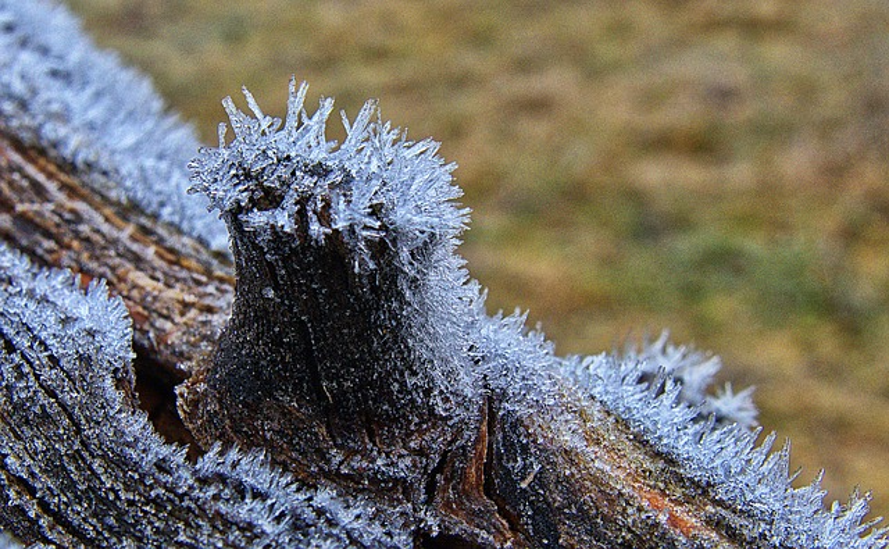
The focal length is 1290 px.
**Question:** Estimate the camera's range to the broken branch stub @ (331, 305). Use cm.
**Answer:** 13.6cm

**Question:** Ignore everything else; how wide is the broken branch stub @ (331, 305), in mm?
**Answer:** 26mm

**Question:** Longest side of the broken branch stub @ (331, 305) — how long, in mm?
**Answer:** 43mm

